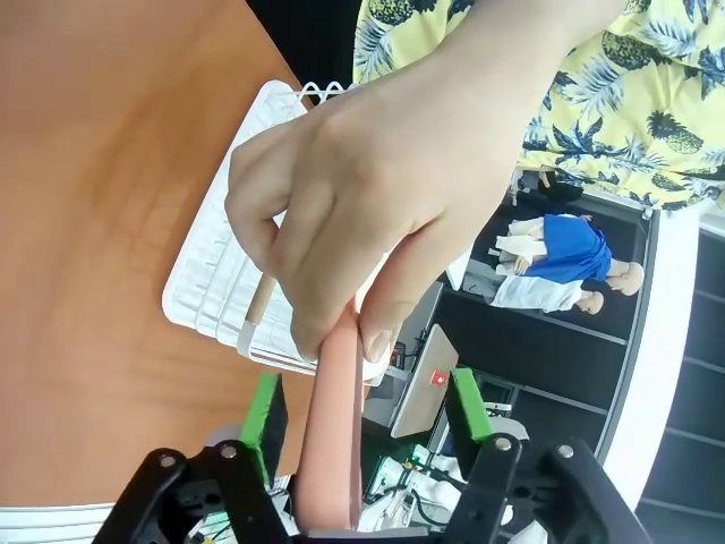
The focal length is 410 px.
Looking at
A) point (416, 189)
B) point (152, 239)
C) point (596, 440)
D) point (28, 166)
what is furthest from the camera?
point (596, 440)

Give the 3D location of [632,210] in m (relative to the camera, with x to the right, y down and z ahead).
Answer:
(3.381, -0.851, 4.314)

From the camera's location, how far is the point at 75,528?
1.094 ft

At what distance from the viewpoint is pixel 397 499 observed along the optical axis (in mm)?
2185

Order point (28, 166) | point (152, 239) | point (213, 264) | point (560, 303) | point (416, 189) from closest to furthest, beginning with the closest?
point (416, 189) < point (28, 166) < point (152, 239) < point (213, 264) < point (560, 303)

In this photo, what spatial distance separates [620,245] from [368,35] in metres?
4.887

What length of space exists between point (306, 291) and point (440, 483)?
2.017m

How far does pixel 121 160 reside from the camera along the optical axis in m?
0.314

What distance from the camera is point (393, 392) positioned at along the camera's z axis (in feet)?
8.853

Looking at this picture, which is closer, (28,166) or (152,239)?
(28,166)

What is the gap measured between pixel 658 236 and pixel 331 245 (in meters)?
5.405

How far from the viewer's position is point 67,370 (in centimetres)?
30.9

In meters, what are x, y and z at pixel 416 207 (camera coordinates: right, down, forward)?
(0.020, -0.026, 0.152)

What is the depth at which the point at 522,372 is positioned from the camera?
4.448 meters

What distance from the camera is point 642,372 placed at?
383.5 cm

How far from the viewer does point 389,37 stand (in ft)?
1.723

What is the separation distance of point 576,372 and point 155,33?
490.4 cm

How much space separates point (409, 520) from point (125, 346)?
2.751 m

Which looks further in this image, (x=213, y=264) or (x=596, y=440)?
(x=596, y=440)

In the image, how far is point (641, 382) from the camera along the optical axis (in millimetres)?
3810

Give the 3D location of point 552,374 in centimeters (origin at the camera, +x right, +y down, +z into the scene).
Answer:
(219.3, 111.0, 430.9)

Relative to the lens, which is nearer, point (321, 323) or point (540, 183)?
point (321, 323)

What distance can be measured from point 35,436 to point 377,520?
2.170 m
